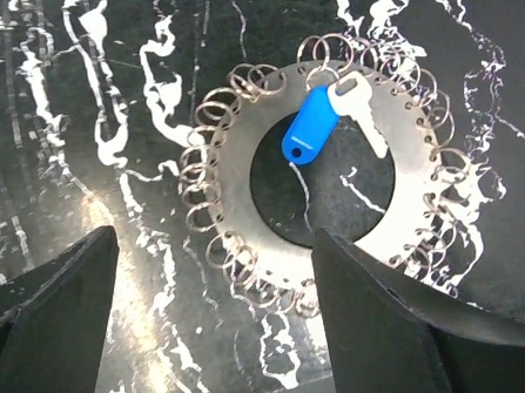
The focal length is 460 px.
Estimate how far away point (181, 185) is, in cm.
28.3
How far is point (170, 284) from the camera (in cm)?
29.0
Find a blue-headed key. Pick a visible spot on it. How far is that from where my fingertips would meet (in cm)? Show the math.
Where the fingertips would meet: at (214, 239), depth ≈ 14.9 cm
Blue-headed key: at (313, 127), depth ≈ 26.6 cm
Ahead = object depth - fingertip depth = 26.6 - 14.9 = 11.7 cm
Right of the fingertips ≈ 5.6 cm
Down from the fingertips ≈ -5.0 cm
Distance = sqrt(ahead^2 + right^2 + down^2) = sqrt(11.7^2 + 5.6^2 + (-5.0)^2) = 13.9 cm
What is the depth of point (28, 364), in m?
0.081
